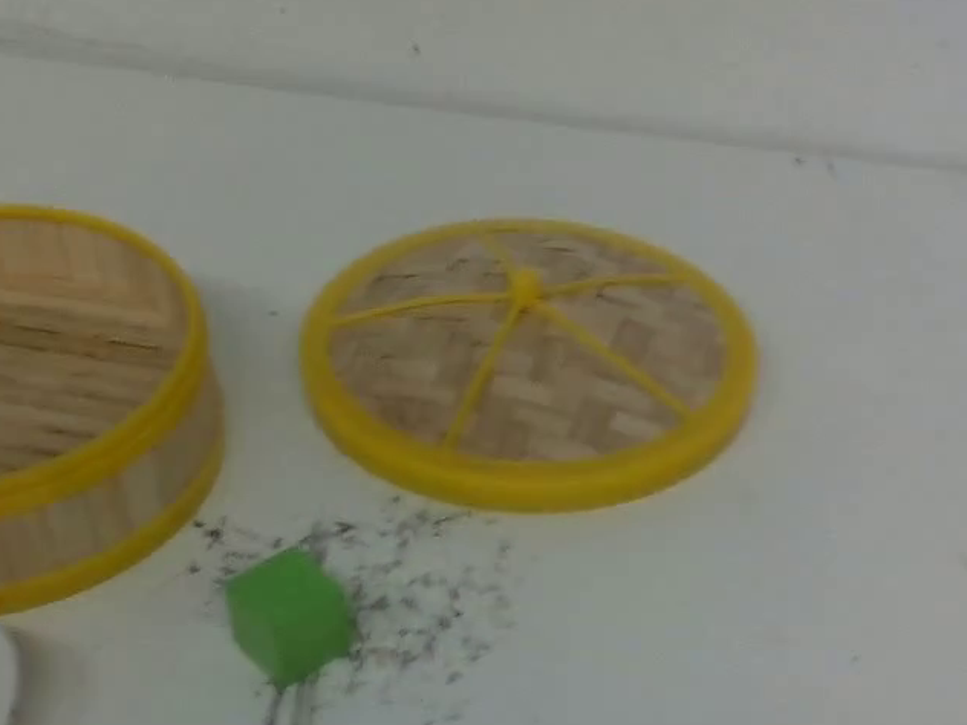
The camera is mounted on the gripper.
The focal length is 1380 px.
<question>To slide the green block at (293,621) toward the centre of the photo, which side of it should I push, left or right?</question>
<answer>left</answer>
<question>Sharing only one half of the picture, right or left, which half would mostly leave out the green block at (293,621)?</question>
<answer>right</answer>
